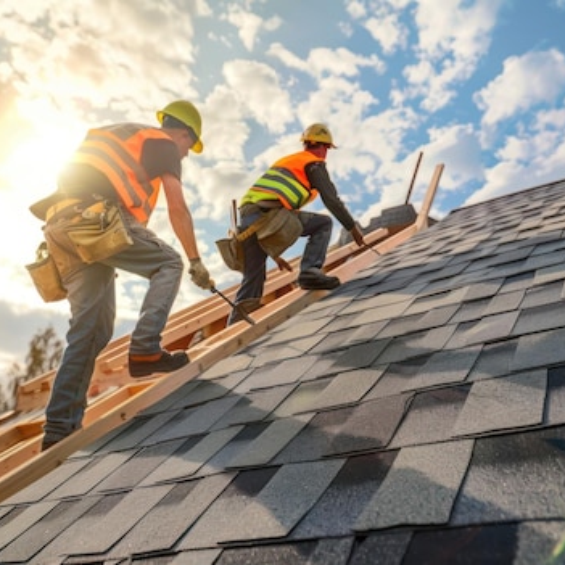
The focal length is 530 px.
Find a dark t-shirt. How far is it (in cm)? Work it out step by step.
Pixel: (102, 185)
Opposite edges: (60, 187), (176, 150)
Size in pixels = √((176 − 60)² + (187 − 150)²) = 122 px
Physical size ≈ 56.4 cm
Depth = focal length × physical size / size in pixels = 530 × 56.4 / 122 = 245.0 cm
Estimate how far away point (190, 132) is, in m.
2.875
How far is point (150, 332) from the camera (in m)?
2.380
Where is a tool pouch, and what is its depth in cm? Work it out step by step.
Pixel: (98, 232)
Opposite edges: (73, 243), (121, 221)
Size in pixels = √((121 − 73)² + (243 − 221)²) = 53 px
Physical size ≈ 23.2 cm
Depth = focal length × physical size / size in pixels = 530 × 23.2 / 53 = 232.0 cm
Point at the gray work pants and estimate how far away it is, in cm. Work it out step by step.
Pixel: (102, 313)
Opposite edges: (47, 440), (142, 226)
Size in pixels = √((142 − 47)² + (440 − 226)²) = 234 px
Physical size ≈ 107.3 cm
Depth = focal length × physical size / size in pixels = 530 × 107.3 / 234 = 243.0 cm
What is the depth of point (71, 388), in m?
2.321
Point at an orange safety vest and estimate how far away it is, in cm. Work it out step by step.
Pixel: (124, 164)
Opposite edges: (102, 127), (148, 221)
Size in pixels = √((148 − 102)² + (221 − 127)²) = 105 px
Physical size ≈ 48.7 cm
Depth = focal length × physical size / size in pixels = 530 × 48.7 / 105 = 245.8 cm
